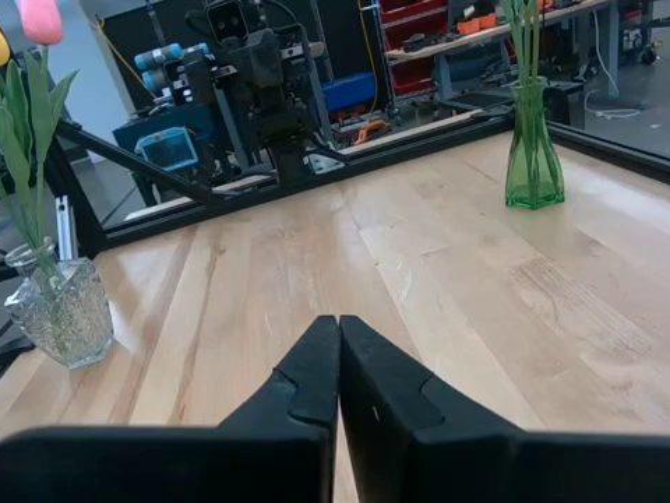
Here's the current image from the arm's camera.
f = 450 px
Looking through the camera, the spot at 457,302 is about 387 mm away.
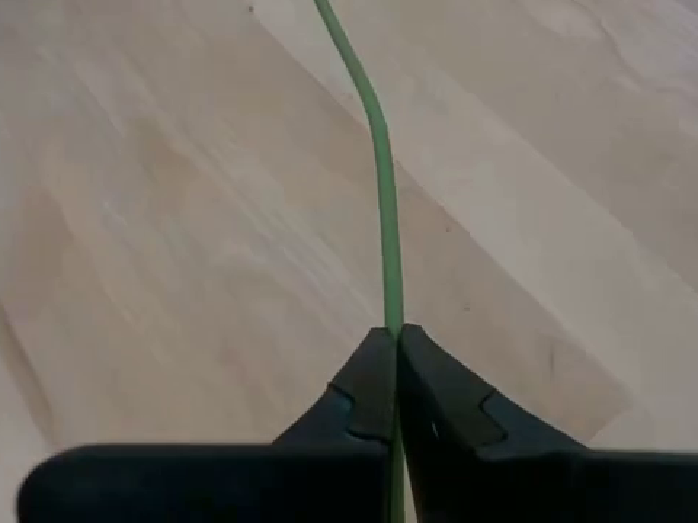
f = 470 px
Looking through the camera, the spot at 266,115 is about 226 mm away.
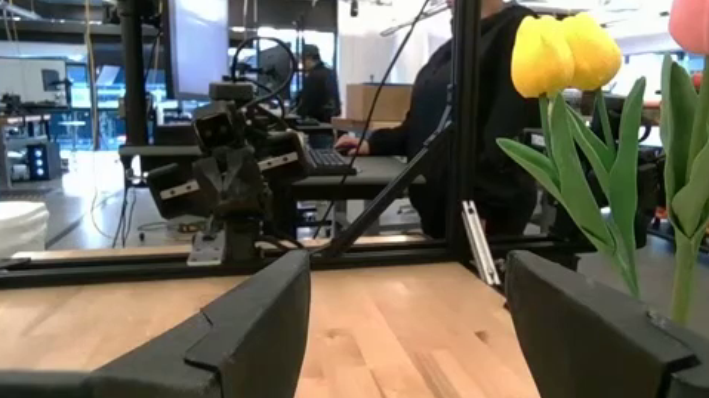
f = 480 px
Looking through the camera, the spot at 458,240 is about 835 mm away.
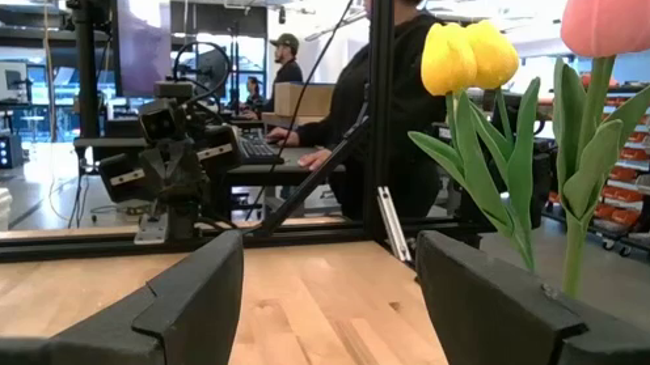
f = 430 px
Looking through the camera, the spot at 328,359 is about 462 mm away.
